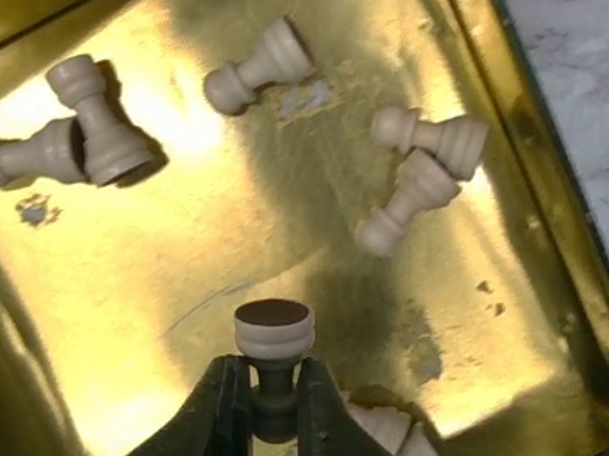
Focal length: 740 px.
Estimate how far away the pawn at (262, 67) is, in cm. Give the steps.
Actual size: about 2.7 cm
Endpoints: (210, 103), (300, 42)
Apparent size = sqrt((300 - 210)^2 + (103 - 42)^2) = 109 px
Depth = focal length * actual size / apparent size = 740 * 2.7 / 109 = 18.3 cm
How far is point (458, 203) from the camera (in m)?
0.195
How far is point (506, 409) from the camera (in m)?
0.202
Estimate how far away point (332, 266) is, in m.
0.199
